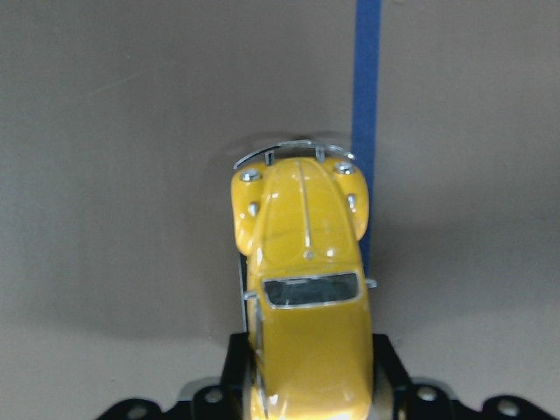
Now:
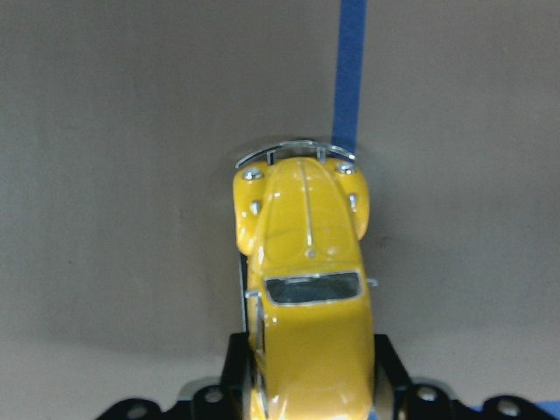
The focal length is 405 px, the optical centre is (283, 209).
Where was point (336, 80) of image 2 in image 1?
hidden
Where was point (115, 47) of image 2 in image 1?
[138, 190]
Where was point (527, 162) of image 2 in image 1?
[517, 261]
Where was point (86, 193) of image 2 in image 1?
[115, 318]
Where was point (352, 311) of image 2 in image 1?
moved
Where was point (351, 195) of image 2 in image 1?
moved
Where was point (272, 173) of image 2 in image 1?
moved
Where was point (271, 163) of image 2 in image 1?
moved
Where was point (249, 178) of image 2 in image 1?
moved
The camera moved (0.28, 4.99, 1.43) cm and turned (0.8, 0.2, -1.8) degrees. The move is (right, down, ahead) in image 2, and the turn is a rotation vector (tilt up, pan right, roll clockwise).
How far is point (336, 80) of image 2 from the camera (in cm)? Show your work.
Match in image 1: hidden, so can't triangulate
Estimated depth ~ 15.5 cm
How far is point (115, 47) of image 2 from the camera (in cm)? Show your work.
Match in image 1: (138, 190)
Lens distortion: small
With the camera's turn undone = (138, 190) rotated by (-0.8, -0.2, 1.8) degrees = (137, 191)
Parallax in y = 191 - 47 = 144 px
Pixels from centre = 191 - 209 = -18 px
Depth = (focal length * move down - pixels from centre * move ahead) / parallax = (405 * 4.99 - (-18) * 1.43) / 144 = (2020.95 - (-25.74)) / 144 = 2046.69 / 144 = 14.2 cm
